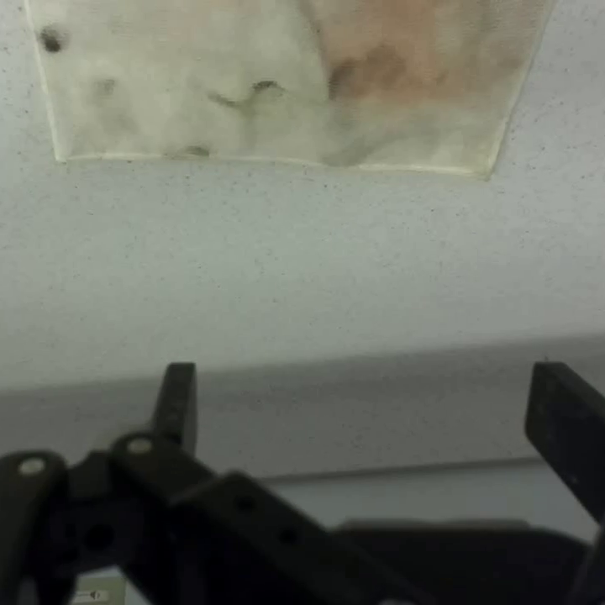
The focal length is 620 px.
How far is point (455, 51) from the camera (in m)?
0.356
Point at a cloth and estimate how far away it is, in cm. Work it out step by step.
Location: (340, 82)
Edges: (45, 87), (519, 87)
Apparent size = 519 − 45 = 474 px
True size ≈ 28.6 cm
Distance = focal length × true size / apparent size = 620 × 28.6 / 474 = 37.4 cm
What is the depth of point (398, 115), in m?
0.390
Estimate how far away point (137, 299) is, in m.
0.523
